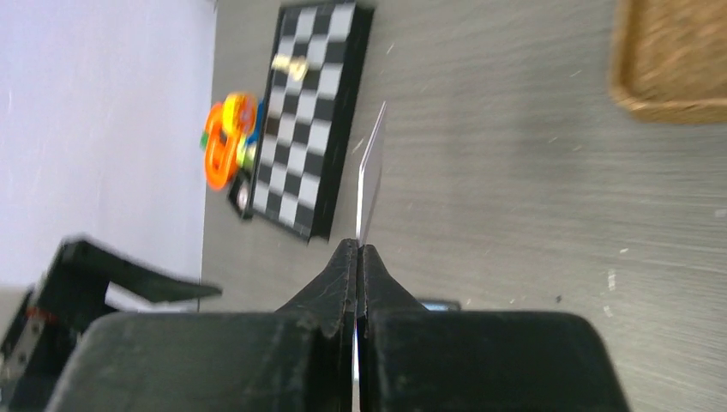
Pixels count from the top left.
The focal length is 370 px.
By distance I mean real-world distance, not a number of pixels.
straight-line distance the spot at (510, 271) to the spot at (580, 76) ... 18.3 cm
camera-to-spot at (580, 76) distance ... 31.6 cm
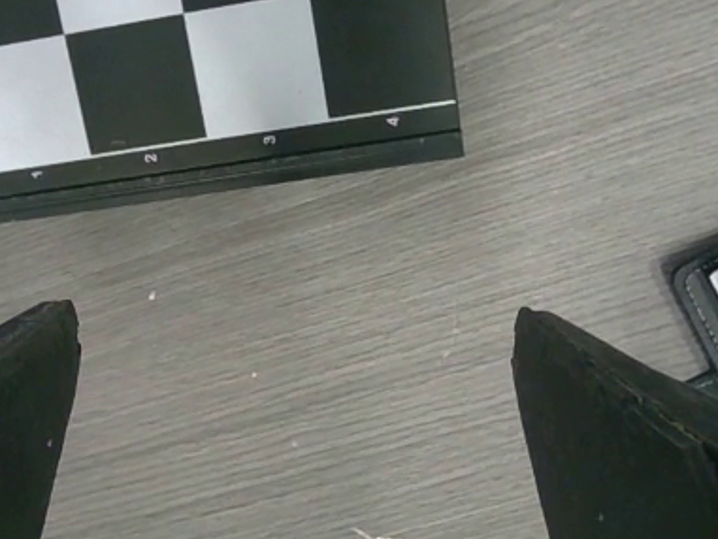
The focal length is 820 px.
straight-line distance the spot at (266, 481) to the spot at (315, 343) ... 5.8 cm
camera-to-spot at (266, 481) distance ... 30.6 cm
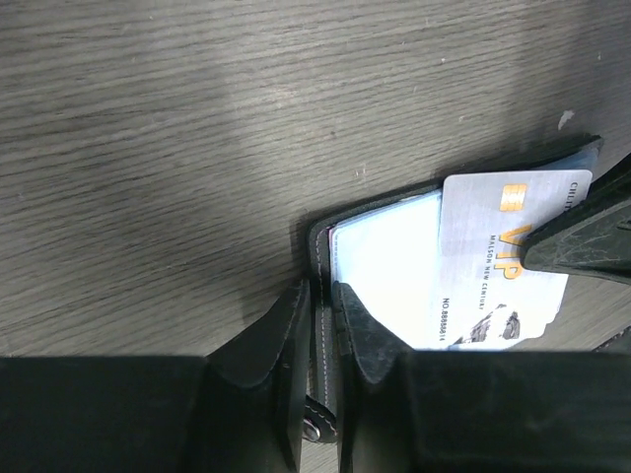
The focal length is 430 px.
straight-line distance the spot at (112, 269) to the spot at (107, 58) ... 5.4 cm
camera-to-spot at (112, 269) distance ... 11.8 cm
